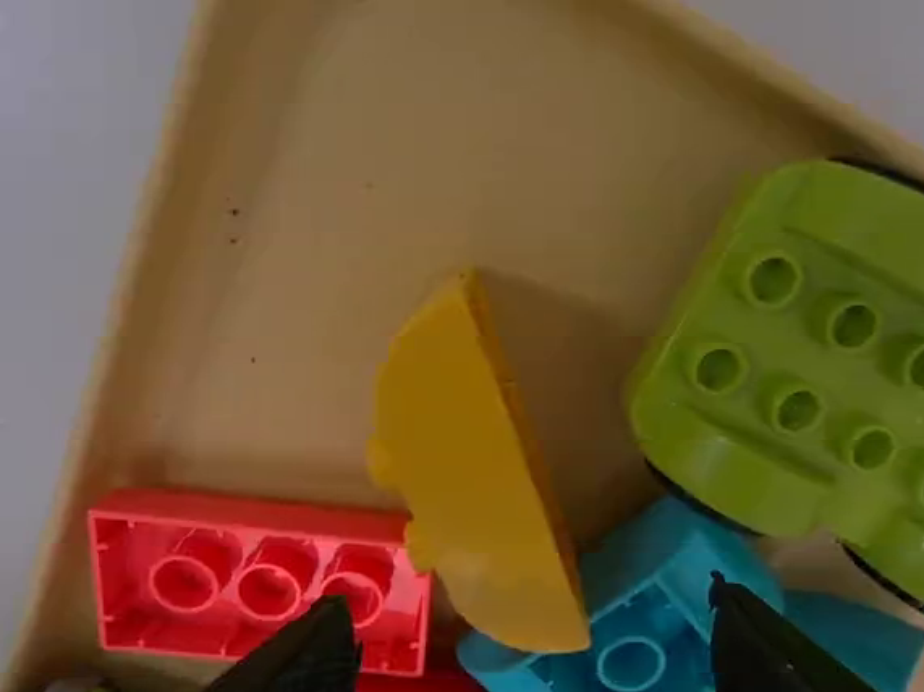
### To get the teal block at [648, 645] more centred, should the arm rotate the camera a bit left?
No.

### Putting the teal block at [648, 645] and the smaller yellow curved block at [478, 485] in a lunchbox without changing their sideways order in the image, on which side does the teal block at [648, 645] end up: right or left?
Right.

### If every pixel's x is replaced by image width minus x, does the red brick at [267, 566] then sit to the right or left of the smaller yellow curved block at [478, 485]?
Right.

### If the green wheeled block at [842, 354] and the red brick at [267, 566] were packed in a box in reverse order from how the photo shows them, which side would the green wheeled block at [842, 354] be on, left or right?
Left.

